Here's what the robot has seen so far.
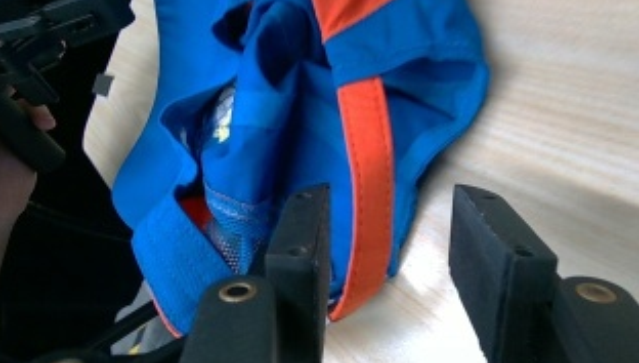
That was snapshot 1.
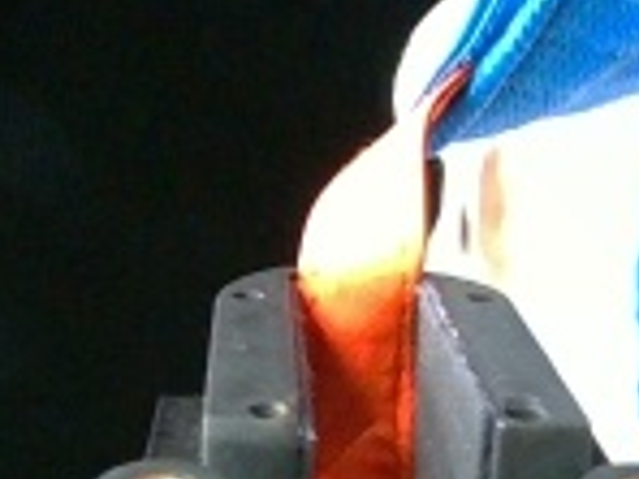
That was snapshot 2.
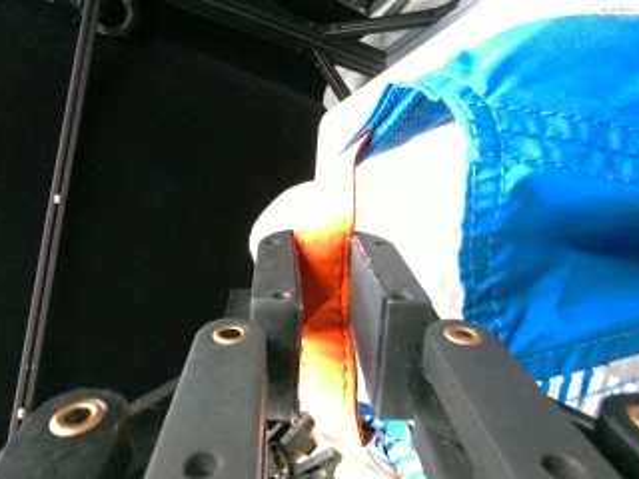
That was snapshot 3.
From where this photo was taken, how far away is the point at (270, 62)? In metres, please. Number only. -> 1.399
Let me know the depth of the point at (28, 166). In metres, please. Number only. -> 0.987
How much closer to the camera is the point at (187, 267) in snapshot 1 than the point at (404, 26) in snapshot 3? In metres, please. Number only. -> 1.292
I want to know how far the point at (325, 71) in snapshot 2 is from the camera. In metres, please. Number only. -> 1.375
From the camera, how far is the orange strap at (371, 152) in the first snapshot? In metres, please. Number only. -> 0.135
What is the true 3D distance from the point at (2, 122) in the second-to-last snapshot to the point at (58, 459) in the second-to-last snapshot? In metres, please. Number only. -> 0.433
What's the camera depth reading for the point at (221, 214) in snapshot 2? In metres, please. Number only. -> 1.293
